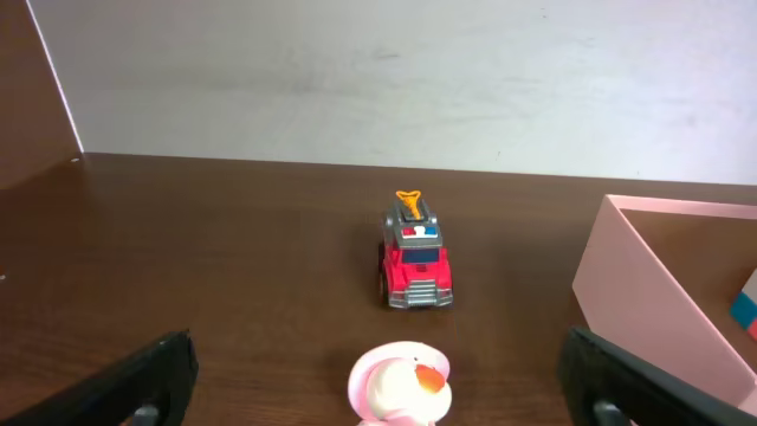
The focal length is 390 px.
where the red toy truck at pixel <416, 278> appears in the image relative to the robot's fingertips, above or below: above
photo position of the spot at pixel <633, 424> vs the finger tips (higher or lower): lower
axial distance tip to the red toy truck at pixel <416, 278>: 20.5 centimeters
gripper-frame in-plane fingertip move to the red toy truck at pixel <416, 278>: 3.3 centimeters to the right / 12.5 centimeters down
